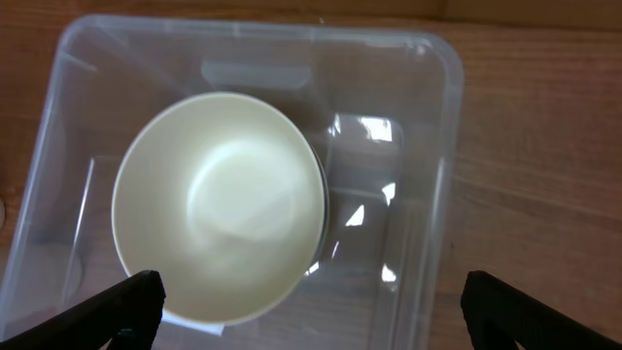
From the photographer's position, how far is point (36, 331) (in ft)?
0.199

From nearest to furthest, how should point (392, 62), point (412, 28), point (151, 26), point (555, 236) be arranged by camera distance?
point (392, 62) → point (151, 26) → point (555, 236) → point (412, 28)

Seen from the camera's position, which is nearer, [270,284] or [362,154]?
[270,284]

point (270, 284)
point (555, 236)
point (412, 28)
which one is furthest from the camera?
point (412, 28)

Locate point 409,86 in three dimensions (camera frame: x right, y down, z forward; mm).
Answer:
(71, -61, 219)

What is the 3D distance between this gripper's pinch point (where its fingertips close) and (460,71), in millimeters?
150

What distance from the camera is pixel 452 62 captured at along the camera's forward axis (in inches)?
6.90

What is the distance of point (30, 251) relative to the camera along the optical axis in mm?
228

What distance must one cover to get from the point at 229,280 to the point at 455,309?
20.0 cm

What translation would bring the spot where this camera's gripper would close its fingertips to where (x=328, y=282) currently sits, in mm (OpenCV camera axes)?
(20, 69, 208)

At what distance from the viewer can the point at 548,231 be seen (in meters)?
0.270

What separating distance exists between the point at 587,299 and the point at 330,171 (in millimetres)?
241

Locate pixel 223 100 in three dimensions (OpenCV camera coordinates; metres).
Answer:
(-0.065, -0.056, 0.239)

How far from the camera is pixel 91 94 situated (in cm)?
25.5

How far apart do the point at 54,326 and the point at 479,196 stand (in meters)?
0.302

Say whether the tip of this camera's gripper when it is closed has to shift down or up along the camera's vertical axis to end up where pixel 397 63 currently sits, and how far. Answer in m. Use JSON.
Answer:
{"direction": "up", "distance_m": 0.102}

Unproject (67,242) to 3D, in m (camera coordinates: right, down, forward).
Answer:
(-0.233, 0.067, 0.302)

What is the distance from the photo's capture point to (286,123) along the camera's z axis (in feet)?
0.739

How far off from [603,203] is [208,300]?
336 millimetres

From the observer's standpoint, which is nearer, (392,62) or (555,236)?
(392,62)

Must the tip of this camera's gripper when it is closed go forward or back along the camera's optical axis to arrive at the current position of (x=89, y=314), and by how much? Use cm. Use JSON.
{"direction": "back", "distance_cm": 2.9}

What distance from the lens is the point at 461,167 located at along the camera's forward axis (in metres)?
0.289

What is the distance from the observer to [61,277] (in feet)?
0.953

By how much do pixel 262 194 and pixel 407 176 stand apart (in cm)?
13.7

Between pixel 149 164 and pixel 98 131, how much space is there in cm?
6.6

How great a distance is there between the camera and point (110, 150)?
0.317 meters

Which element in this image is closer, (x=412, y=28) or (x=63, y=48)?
(x=63, y=48)
